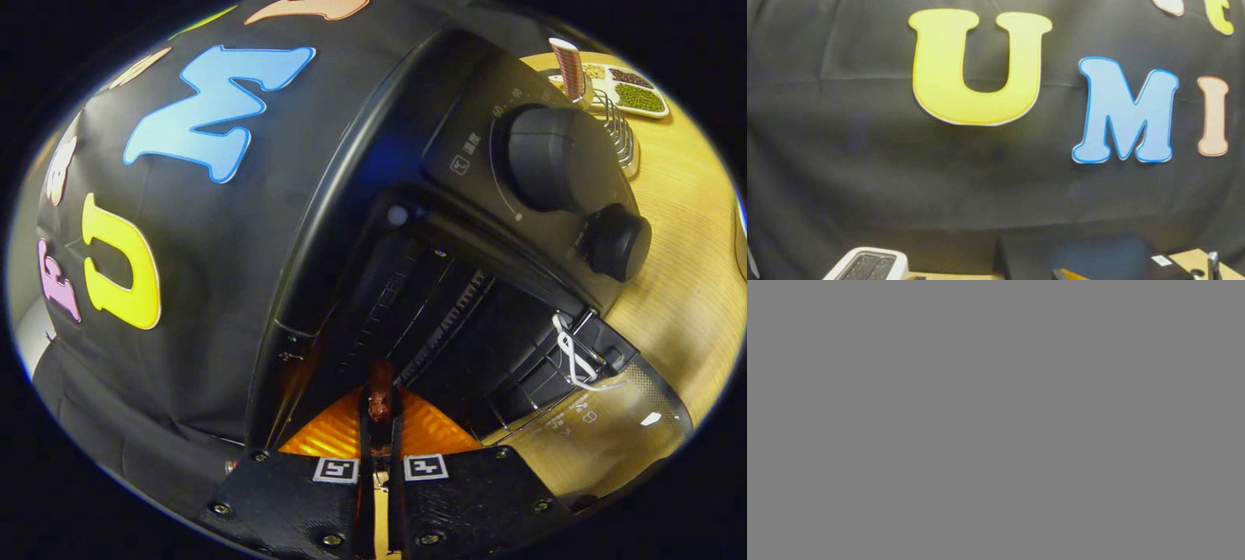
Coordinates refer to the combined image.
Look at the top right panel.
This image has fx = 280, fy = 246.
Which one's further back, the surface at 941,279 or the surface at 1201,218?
The surface at 1201,218.
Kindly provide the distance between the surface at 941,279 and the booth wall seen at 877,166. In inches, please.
Roughly 15.0 in.
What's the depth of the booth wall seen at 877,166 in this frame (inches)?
Depth: 24.6 in.
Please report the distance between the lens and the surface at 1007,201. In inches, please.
The surface at 1007,201 sits about 26.6 in away.
